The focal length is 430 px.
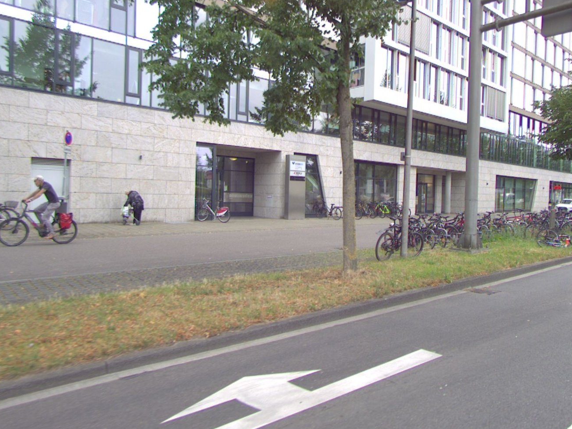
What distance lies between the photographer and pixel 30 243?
474 inches

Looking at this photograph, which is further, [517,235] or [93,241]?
[517,235]

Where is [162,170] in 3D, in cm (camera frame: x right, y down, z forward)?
(-550, -191, 1931)

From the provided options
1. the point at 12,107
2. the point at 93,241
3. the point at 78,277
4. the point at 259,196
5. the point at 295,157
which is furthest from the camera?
the point at 259,196

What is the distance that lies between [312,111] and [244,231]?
7634 millimetres

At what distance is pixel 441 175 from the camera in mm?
38292

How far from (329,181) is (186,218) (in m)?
9.64

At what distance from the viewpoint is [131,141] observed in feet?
60.2

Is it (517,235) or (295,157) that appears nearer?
(517,235)

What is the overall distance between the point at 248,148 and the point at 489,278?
56.5 ft

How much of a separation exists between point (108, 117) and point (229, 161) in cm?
1129

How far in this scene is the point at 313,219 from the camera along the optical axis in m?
23.0

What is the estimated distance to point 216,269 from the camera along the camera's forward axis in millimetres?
9099

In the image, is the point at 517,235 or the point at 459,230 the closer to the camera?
the point at 459,230

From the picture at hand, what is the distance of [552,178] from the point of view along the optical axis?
4949cm

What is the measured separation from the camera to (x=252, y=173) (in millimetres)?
25831

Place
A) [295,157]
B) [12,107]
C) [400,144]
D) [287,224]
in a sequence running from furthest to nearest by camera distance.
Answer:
[400,144]
[295,157]
[287,224]
[12,107]

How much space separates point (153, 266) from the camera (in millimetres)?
9489

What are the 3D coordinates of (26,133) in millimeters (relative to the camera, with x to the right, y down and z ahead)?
(-9535, -2863, 15851)

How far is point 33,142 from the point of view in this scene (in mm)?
16022

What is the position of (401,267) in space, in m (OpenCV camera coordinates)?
(2.22, 0.98, 8.40)

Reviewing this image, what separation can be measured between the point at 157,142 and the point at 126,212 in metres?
3.42

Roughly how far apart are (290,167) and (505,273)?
15291mm
